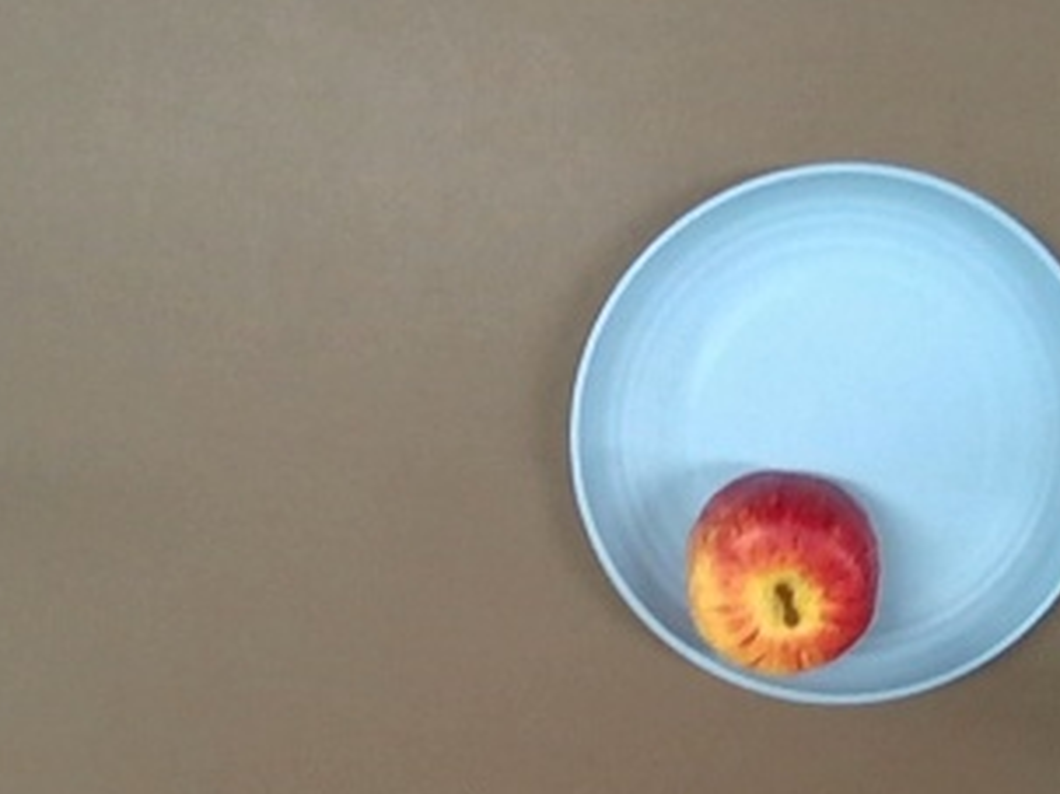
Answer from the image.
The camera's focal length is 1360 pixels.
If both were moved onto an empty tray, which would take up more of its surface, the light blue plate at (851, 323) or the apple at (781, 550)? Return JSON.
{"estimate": "the light blue plate"}

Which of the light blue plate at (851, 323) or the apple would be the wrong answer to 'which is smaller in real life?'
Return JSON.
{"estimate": "the light blue plate"}

